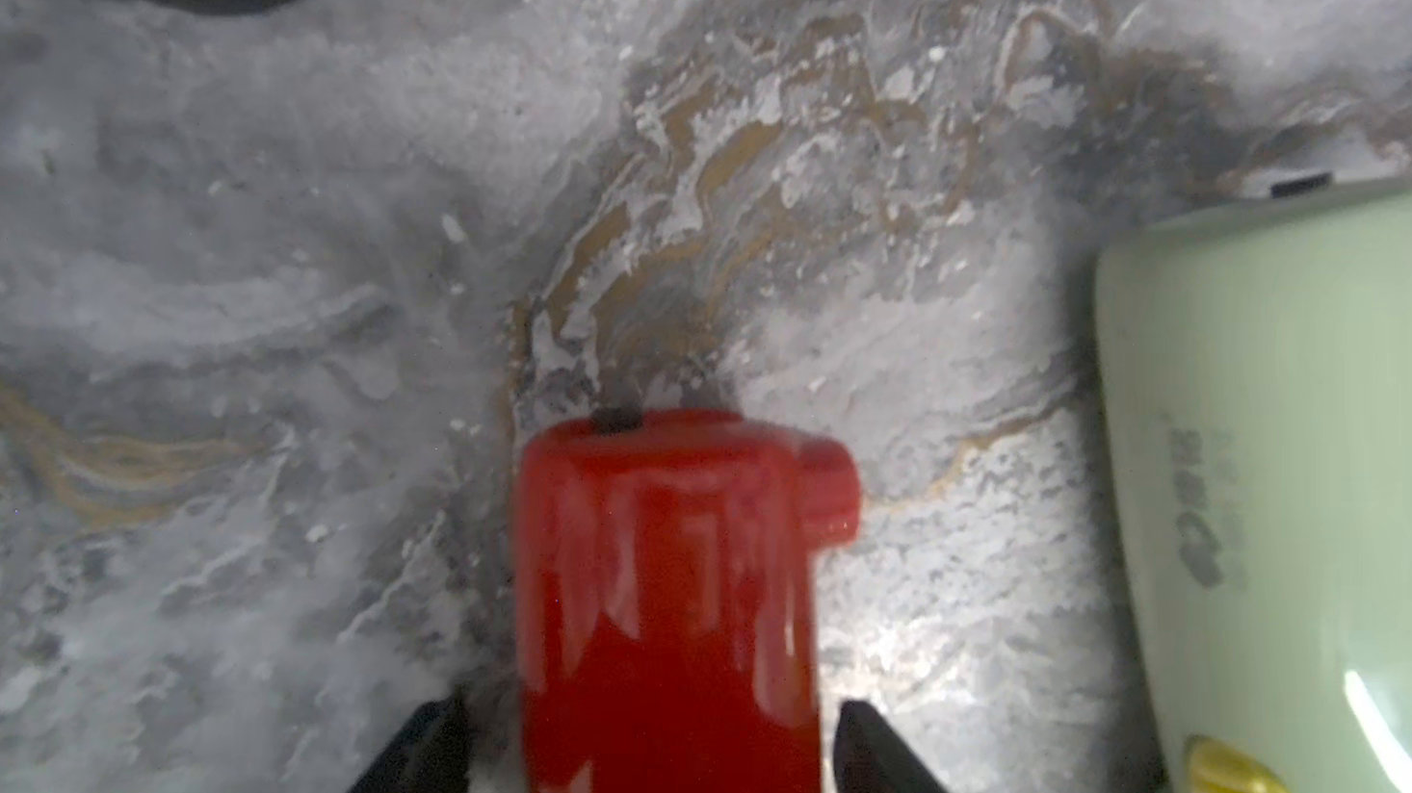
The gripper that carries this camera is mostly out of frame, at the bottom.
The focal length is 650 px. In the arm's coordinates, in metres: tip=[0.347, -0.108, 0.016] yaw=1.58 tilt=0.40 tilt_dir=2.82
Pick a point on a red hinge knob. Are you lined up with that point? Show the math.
Red hinge knob: at (823, 500)
Going straight down, the gripper lands at: (650, 740)
Gap right in the picture ≈ 0.017 m
Gap up in the picture ≈ 0.039 m
Picture right, in the arm's axes = (cos(yaw), sin(yaw)) = (cos(1.58), sin(1.58)) = (-0.009, 1.000)
Picture up, in the arm's axes = (-sin(yaw), cos(yaw)) = (-1.000, -0.009)
Move = gap right · picture right + gap up · picture up = 0.017 · (-0.009, 1.000) + 0.039 · (-1.000, -0.009) = (-0.039, 0.017) m
Goal = tip + move = (0.347, -0.108) + (-0.039, 0.017) = (0.308, -0.091) m
Length of the move = √((-0.039)² + 0.017²) = 0.043 m
Lined up (within 0.02 m)? 0.043 ≥ 0.02, so no
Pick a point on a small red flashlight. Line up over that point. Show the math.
Small red flashlight: at (669, 630)
Going straight down, the gripper lands at: (650, 740)
Gap right in the picture ≈ -0.001 m
Gap up in the picture ≈ 0.028 m
Picture right, in the arm's axes = (cos(yaw), sin(yaw)) = (cos(1.58), sin(1.58)) = (-0.009, 1.000)
Picture up, in the arm's axes = (-sin(yaw), cos(yaw)) = (-1.000, -0.009)
Move = gap right · picture right + gap up · picture up = -0.001 · (-0.009, 1.000) + 0.028 · (-1.000, -0.009) = (-0.028, -0.001) m
Goal = tip + move = (0.347, -0.108) + (-0.028, -0.001) = (0.319, -0.109) m
Length of the move = √((-0.028)² + (-0.001)²) = 0.028 m
Lined up before the move (within 0.02 m)? 0.028 ≥ 0.02, so no
